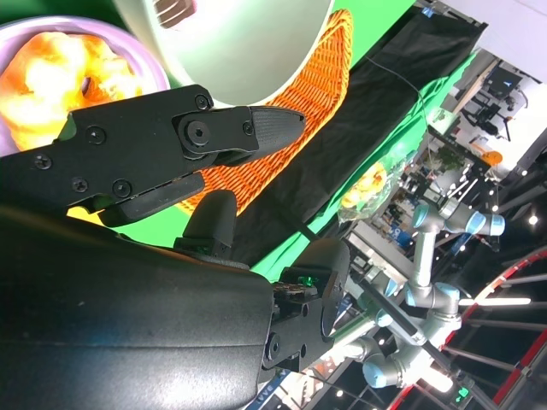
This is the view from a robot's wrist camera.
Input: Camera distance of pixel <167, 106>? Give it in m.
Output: Around 0.081 m.
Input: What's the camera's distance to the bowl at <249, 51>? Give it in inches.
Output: Its depth is about 12.9 in.
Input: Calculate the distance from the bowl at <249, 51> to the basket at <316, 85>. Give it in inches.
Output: Roughly 8.6 in.
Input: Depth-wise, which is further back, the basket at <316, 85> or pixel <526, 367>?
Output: Pixel <526, 367> is the farther one.
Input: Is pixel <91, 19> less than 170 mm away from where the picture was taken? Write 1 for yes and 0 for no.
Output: 0
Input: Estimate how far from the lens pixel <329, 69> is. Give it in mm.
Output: I'd estimate 483 mm.
